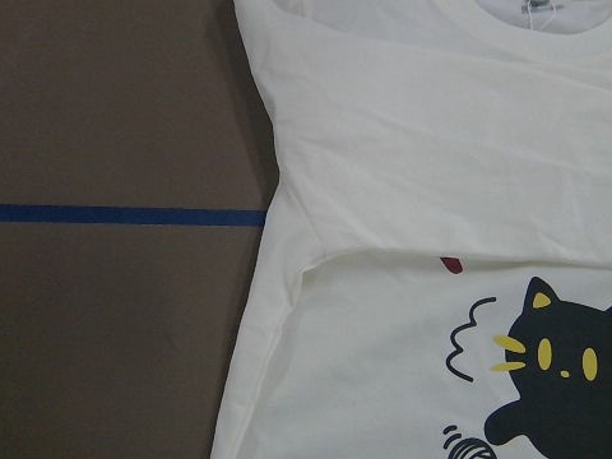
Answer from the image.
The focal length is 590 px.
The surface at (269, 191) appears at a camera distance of 14 inches.
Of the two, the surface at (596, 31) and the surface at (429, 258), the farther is the surface at (596, 31).
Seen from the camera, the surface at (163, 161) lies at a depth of 14 inches.
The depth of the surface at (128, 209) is 14 inches.
